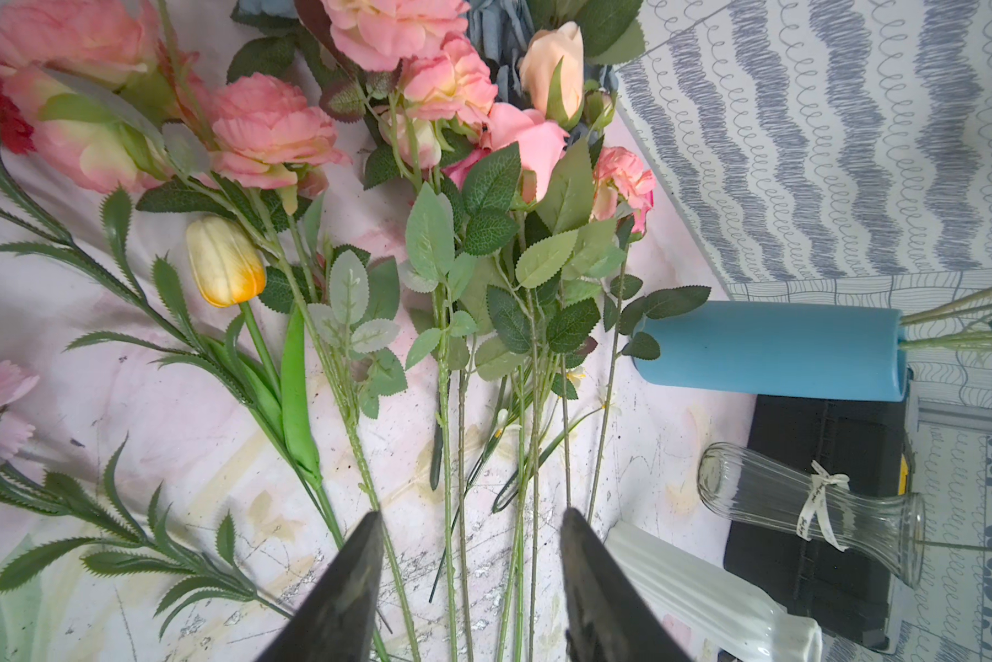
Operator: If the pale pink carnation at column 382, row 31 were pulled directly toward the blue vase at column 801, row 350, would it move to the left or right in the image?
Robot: right
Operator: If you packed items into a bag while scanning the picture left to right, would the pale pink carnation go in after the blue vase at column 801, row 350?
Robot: no
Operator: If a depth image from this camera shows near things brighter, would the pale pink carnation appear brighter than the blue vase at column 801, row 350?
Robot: yes
